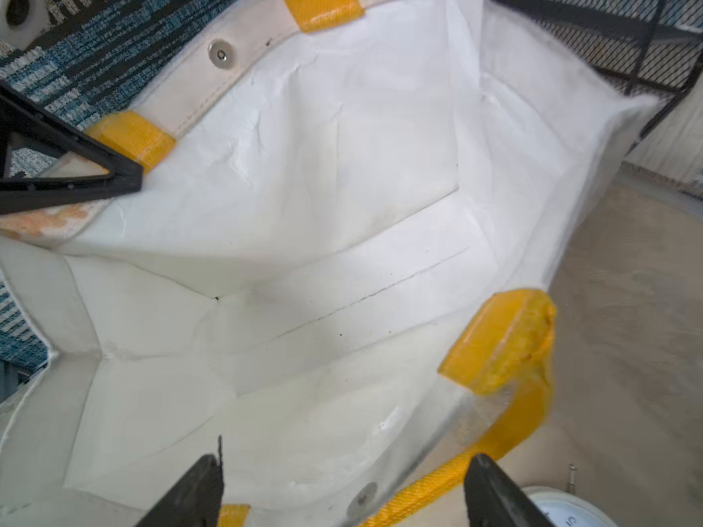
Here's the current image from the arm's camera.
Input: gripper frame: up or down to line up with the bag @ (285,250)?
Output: Down
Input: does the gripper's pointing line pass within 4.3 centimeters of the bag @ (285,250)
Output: No
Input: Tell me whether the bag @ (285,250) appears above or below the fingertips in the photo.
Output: Above
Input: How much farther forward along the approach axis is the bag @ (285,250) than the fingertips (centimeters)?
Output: Around 23.0 centimeters
